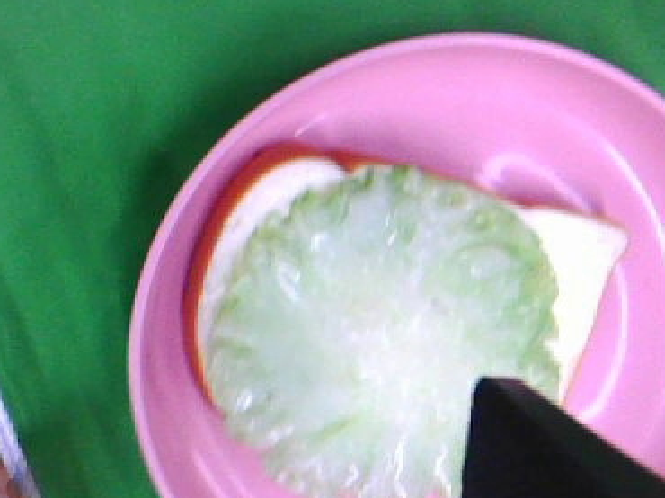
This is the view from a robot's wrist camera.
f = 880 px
The sideways correction needed to align the end effector with the plate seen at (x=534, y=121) is 11.2 cm to the right.
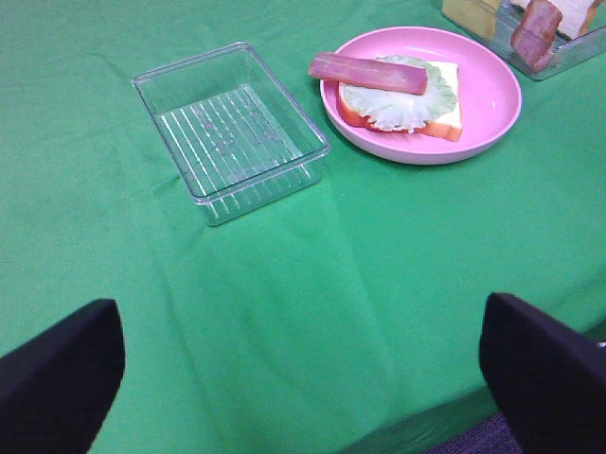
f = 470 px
The sideways correction needed to align the end effector with the bacon strip seen at (x=329, y=66) is 3.7 cm to the right.
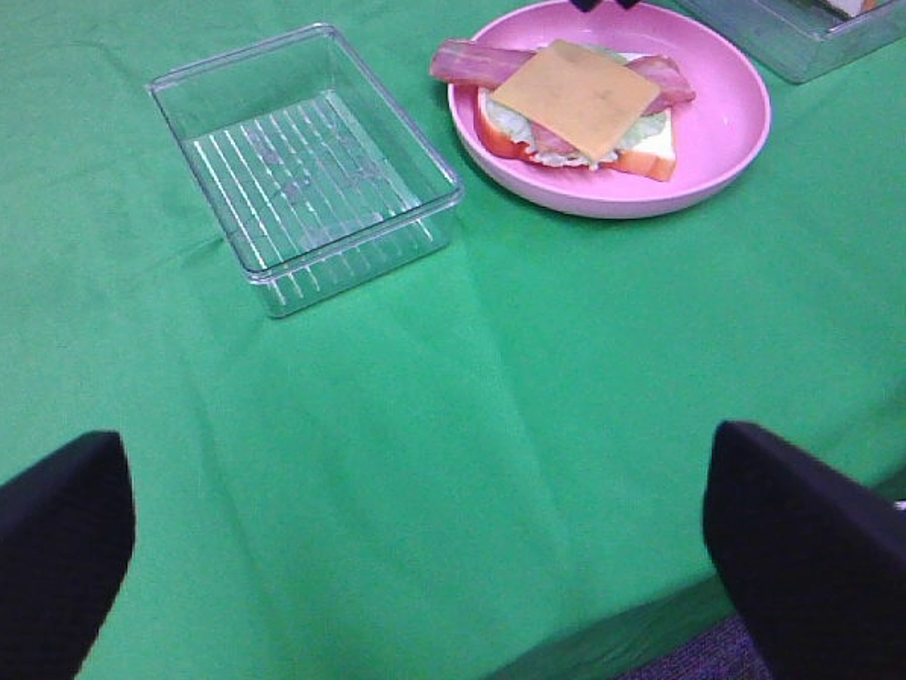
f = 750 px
The sideways correction needed to align the end effector with the cheese slice seen at (x=569, y=88) is 10.6 cm to the right.
